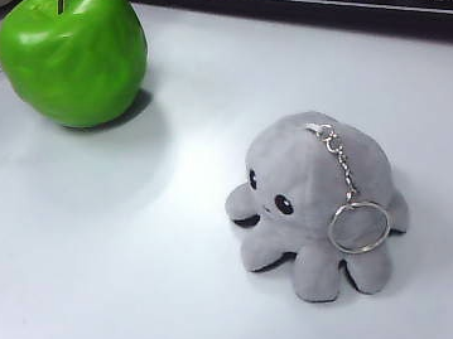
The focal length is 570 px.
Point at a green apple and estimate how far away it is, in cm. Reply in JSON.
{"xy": [71, 47], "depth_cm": 29.7}
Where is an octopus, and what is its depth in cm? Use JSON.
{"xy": [292, 194], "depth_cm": 22.8}
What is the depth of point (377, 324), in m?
0.232
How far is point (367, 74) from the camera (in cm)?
34.3
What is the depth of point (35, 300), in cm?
26.5
